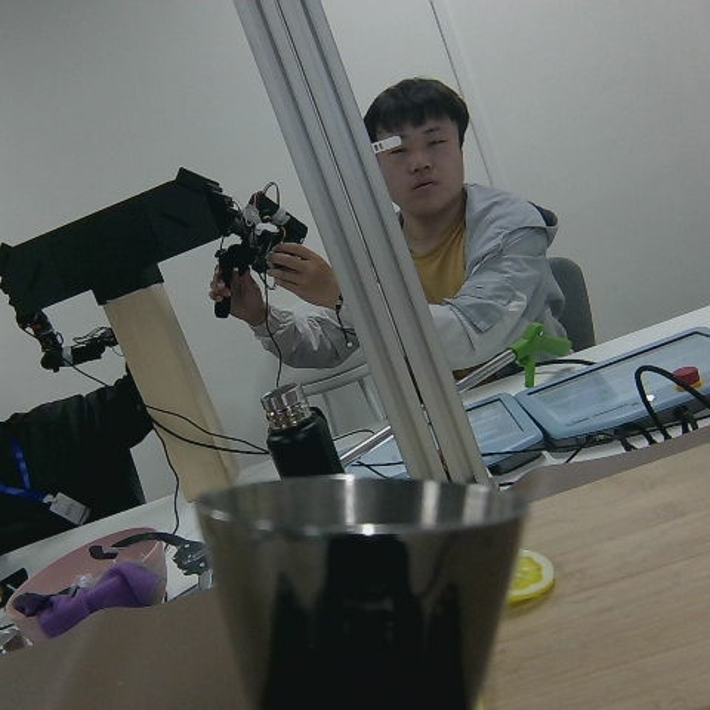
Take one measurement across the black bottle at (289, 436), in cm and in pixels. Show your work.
Actual span ≈ 6.6 cm
Edge pixels: (268, 444), (326, 424)
Span in the image = √((326 − 268)² + (444 − 424)²) = 61 px
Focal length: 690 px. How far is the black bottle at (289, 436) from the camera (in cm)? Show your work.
Distance = focal length × actual span / span in the image = 690 × 6.6 / 61 = 74.7 cm
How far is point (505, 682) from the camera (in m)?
0.356
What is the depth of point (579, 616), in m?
0.384
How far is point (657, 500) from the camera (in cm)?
46.6
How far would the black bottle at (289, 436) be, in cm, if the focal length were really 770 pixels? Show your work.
Distance = focal length × actual span / span in the image = 770 × 6.6 / 61 = 83.3 cm
